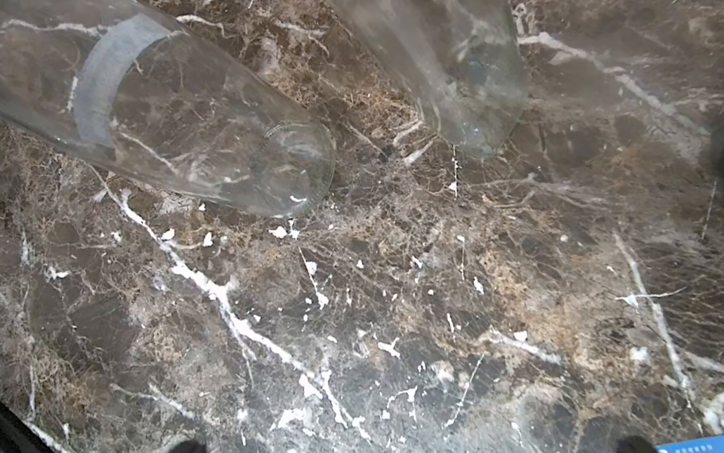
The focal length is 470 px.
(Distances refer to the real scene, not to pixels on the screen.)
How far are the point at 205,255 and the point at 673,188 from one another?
317 mm

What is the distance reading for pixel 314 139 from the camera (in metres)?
0.323

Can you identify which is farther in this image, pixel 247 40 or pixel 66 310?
pixel 66 310

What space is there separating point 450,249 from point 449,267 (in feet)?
0.035

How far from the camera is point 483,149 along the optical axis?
28.6 cm

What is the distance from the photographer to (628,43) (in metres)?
0.261

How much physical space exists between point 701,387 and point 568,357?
0.065 m

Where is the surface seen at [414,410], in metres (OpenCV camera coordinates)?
(0.033, 0.102, 0.288)

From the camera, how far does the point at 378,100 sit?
32.7 centimetres

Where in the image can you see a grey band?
(100, 75)

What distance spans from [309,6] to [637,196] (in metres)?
0.268

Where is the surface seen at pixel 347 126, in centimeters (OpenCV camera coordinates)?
(-0.9, -6.7, 33.5)

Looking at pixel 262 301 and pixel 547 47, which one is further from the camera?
pixel 262 301

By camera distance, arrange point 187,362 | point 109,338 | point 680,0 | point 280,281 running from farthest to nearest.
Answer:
point 109,338
point 187,362
point 280,281
point 680,0

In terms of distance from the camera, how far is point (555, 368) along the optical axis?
257 mm

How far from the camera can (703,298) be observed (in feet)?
0.758

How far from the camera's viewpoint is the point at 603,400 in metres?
0.245

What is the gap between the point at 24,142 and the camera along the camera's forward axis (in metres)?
0.480
